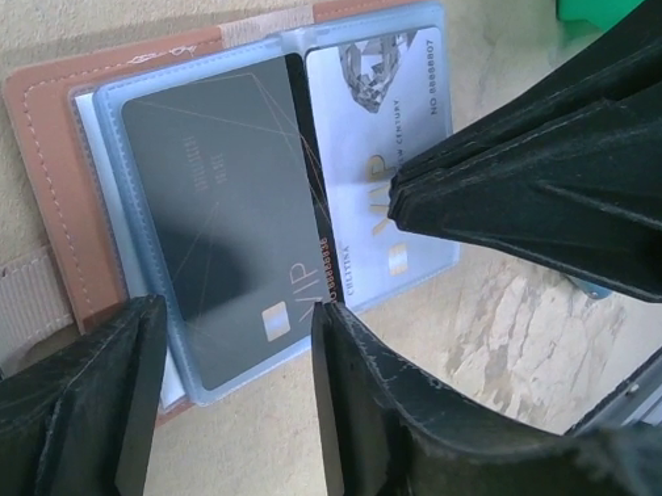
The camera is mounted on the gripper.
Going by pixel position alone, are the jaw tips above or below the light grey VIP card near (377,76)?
Below
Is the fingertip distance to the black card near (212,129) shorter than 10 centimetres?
Yep
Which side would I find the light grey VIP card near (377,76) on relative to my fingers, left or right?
Right
